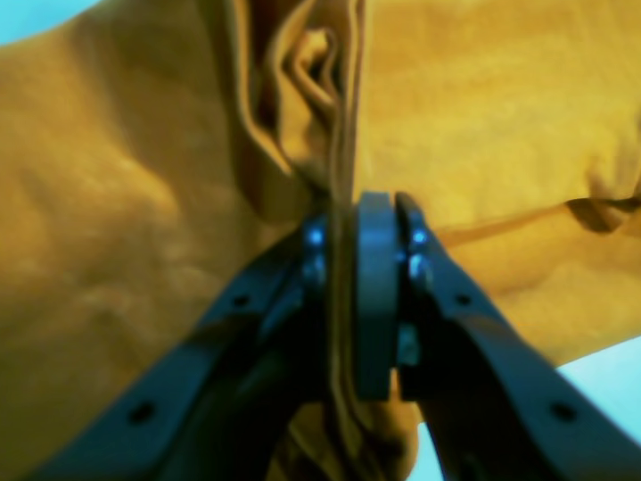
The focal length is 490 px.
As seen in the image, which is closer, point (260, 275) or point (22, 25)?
point (260, 275)

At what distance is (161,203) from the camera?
154mm

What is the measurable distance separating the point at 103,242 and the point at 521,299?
5.57 inches

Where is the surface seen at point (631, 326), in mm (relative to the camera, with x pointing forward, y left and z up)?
(182, -124, -34)

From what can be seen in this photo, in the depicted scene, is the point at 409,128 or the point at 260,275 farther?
the point at 409,128

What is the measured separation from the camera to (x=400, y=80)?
6.85 inches

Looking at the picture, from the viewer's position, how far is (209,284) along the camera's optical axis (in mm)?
150

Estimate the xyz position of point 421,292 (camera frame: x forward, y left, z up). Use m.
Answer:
(0.088, -0.019, -0.010)

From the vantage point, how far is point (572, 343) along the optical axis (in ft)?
0.581

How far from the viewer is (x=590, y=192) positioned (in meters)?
0.172

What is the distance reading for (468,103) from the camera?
17.4 cm

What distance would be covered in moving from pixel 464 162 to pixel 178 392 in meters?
0.128

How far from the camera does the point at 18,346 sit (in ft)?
0.481

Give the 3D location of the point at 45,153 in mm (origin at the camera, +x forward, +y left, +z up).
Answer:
(150, 81, 25)

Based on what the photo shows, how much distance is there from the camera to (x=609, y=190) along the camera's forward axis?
171mm

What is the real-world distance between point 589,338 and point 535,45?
0.377ft

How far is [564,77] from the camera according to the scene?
17.9cm

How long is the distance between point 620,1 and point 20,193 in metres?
0.219

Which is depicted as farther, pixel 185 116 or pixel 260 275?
pixel 185 116

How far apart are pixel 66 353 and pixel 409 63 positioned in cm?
14.7
